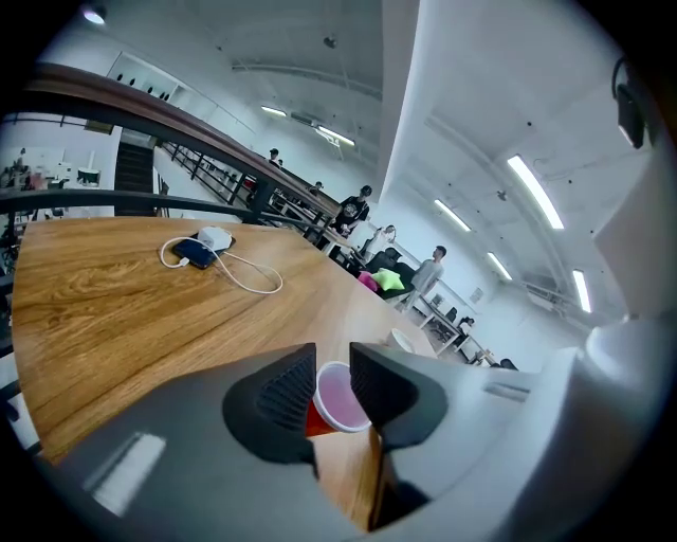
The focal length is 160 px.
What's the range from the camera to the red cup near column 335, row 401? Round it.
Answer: 15 centimeters
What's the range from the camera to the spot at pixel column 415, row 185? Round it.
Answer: 457 centimeters
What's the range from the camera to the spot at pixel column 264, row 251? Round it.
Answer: 46 centimeters
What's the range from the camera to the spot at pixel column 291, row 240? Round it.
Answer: 74 centimeters
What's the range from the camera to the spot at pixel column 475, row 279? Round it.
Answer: 480 centimeters
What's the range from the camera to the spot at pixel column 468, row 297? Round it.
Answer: 499 centimeters
